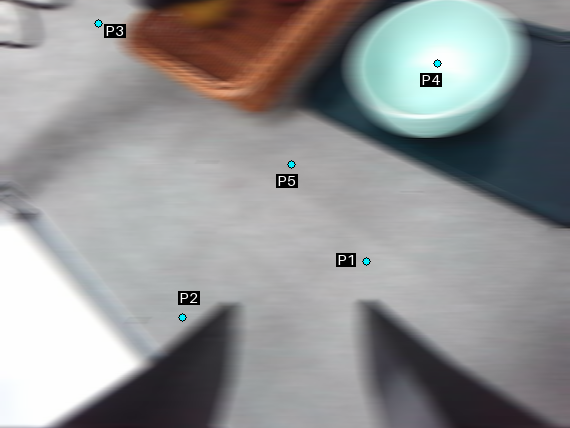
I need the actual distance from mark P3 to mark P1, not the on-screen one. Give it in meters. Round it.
0.51
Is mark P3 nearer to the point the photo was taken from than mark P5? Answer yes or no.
no
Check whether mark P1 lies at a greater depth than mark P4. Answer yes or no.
no
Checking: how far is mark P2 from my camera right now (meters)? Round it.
0.34
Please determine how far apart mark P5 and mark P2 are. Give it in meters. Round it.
0.16
